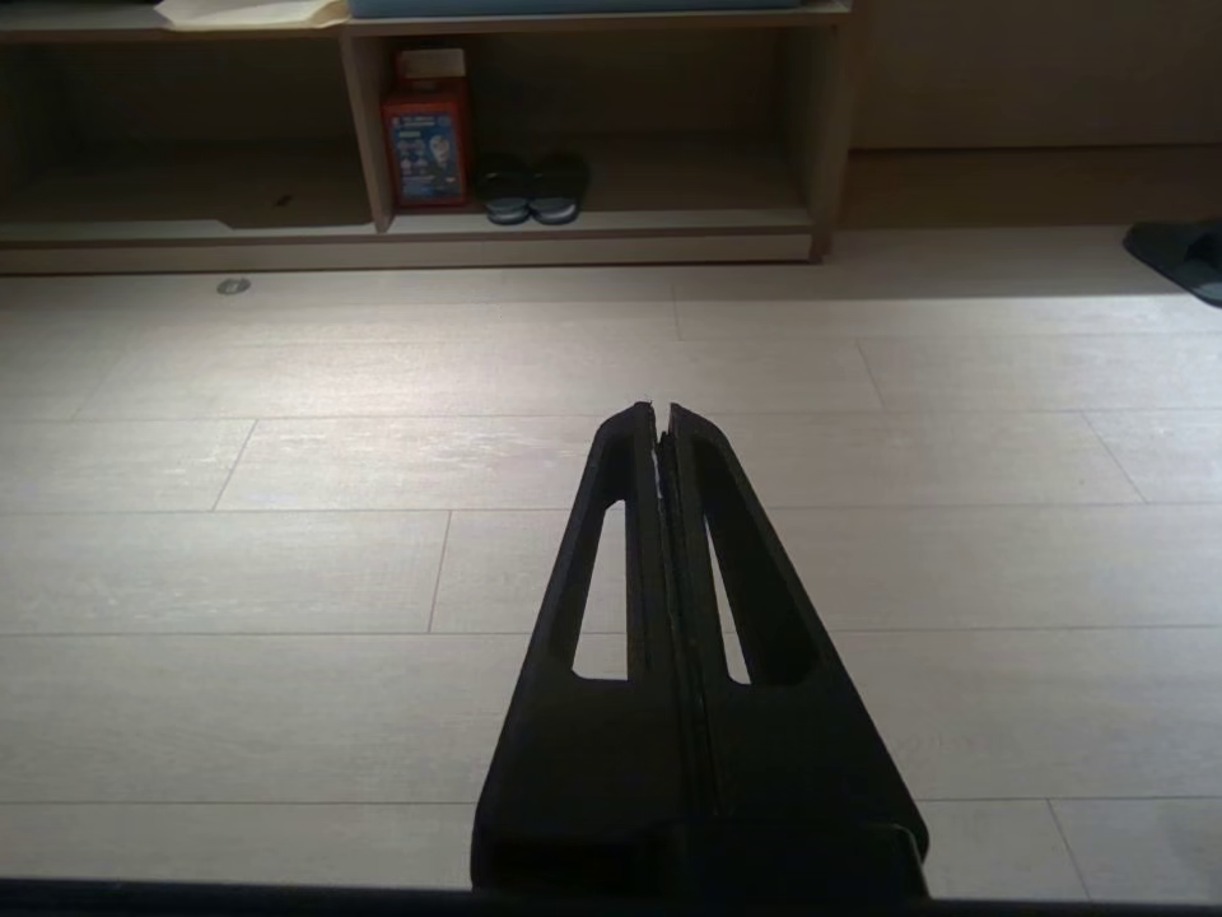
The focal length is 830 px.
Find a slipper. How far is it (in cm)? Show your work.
Pixel: (1174, 246)
Edges: (1177, 285), (1212, 228)
Span in pixels = sqrt((1212 - 1177)^2 + (285 - 228)^2) = 67 px
Physical span ≈ 11.7 cm
Depth = focal length * physical span / span in pixels = 830 * 11.7 / 67 = 144.9 cm
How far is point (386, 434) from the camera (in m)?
1.19
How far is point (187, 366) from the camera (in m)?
1.33
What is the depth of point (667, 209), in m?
1.57
